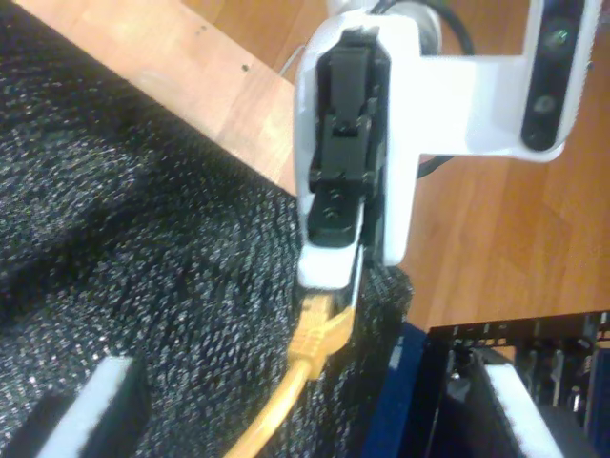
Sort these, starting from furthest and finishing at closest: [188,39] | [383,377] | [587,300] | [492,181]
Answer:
[587,300], [492,181], [188,39], [383,377]

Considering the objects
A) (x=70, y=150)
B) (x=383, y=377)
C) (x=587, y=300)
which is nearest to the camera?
(x=70, y=150)

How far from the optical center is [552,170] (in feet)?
8.308

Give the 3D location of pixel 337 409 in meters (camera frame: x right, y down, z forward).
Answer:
(0.025, 0.176, 0.562)

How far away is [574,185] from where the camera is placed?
2.599 meters

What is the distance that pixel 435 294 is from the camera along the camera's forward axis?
2043 millimetres

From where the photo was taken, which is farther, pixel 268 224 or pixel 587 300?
pixel 587 300

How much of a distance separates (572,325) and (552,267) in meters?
2.031

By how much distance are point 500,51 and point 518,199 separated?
1.984 ft

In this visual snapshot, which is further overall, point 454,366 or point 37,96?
point 454,366

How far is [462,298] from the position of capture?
6.929 ft

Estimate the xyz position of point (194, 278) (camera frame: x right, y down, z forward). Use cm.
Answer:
(-10.1, 4.4, 50.3)

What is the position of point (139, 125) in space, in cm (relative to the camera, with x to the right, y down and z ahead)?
(-14.8, -8.7, 49.9)

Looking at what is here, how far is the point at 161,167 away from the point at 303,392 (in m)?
0.242

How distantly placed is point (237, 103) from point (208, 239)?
0.749 feet

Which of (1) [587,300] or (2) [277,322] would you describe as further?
(1) [587,300]

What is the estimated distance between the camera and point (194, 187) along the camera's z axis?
0.517m

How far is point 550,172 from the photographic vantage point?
2.522 metres

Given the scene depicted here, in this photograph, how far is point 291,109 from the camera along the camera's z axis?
0.719 meters

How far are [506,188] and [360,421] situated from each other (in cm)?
195.2

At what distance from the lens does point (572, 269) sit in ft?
8.171

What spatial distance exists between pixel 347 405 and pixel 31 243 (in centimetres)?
32.0

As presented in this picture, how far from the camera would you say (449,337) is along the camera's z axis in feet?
2.312
